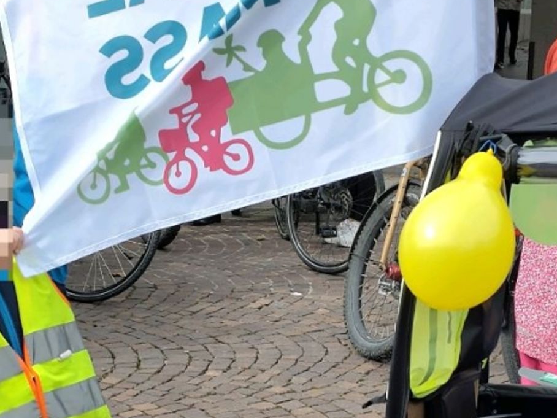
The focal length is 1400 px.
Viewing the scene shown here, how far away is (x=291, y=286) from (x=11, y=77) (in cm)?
582

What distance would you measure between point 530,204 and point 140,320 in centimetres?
452

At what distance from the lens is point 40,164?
293 centimetres

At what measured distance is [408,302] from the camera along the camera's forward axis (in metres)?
2.81

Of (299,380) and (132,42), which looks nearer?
(132,42)

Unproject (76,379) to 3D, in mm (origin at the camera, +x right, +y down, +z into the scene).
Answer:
(-429, 363, 2965)

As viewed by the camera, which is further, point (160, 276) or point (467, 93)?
point (160, 276)

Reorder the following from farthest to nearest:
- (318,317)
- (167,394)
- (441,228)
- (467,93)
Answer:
(318,317) > (167,394) > (467,93) > (441,228)

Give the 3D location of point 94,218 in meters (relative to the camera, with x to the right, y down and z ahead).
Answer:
(-0.38, 0.02, 2.92)

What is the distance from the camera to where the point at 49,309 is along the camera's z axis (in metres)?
2.96

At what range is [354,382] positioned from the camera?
21.9ft

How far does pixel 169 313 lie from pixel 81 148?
5182 mm

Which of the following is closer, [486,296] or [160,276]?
[486,296]

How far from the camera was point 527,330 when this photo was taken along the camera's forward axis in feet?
17.2

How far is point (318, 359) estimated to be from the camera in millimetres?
7093

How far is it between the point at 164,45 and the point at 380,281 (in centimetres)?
440

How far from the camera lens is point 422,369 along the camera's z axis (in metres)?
2.85

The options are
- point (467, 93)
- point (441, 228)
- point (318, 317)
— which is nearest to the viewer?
point (441, 228)

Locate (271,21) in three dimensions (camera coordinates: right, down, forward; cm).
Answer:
(-2, -40, 301)

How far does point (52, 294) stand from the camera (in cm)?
299

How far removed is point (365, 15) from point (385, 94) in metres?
0.17

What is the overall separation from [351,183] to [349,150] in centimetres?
646

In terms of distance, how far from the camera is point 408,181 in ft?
23.0
